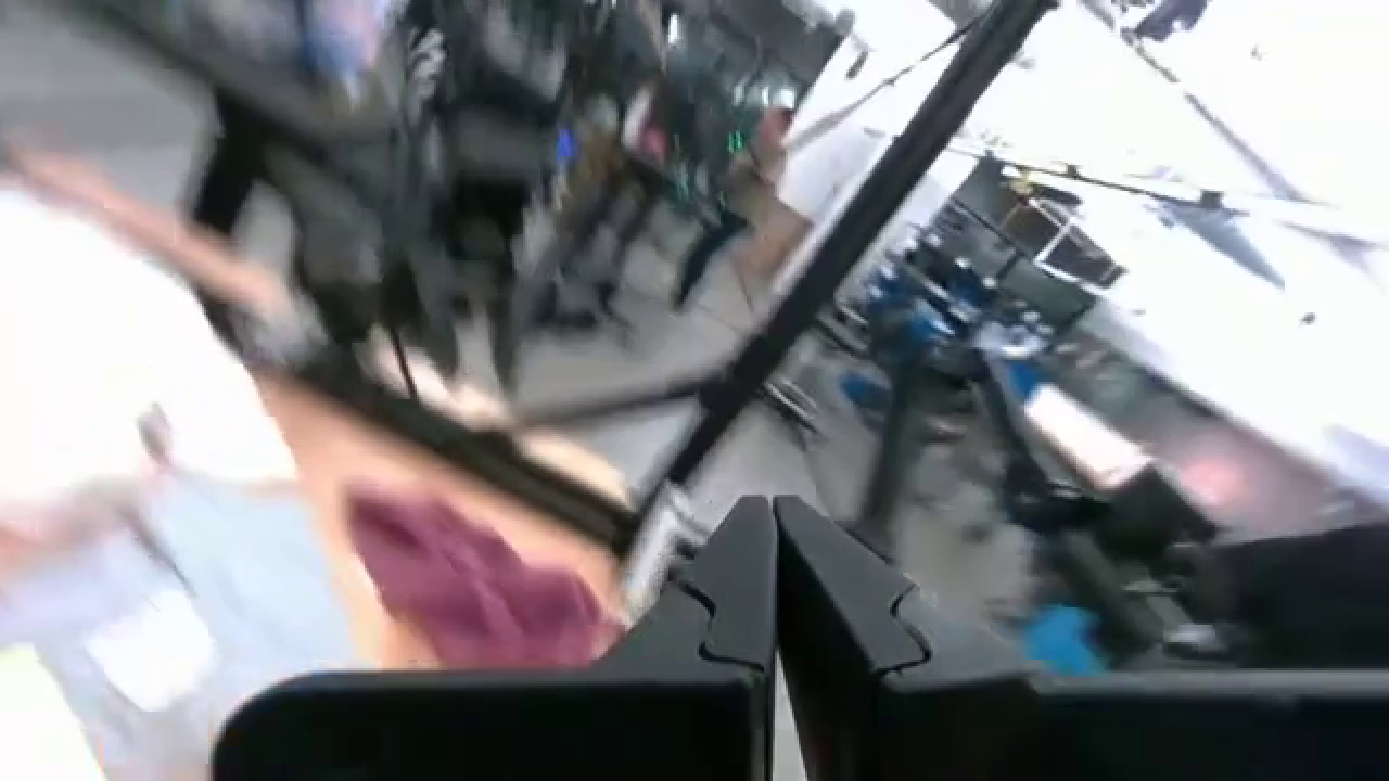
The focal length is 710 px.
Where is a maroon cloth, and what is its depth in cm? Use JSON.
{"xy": [508, 615], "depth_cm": 55.2}
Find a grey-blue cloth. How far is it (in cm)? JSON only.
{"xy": [233, 552], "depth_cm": 49.8}
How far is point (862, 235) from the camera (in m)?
0.664
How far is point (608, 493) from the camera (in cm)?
86.2
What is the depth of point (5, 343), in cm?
42.9
